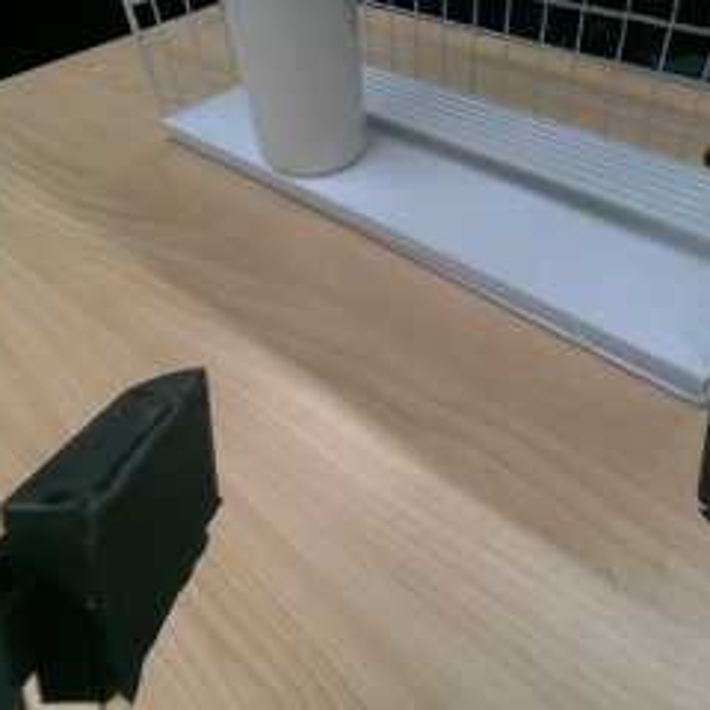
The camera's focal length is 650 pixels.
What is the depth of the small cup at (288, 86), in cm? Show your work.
Actual size ≈ 6.4 cm
Opposite edges: (244, 90), (362, 81)
Apparent size = √((362 - 244)² + (90 - 81)²) = 118 px
Depth = focal length × actual size / apparent size = 650 × 6.4 / 118 = 35.3 cm
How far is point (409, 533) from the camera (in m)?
0.23
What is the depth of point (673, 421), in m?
0.26
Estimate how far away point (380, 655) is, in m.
0.20
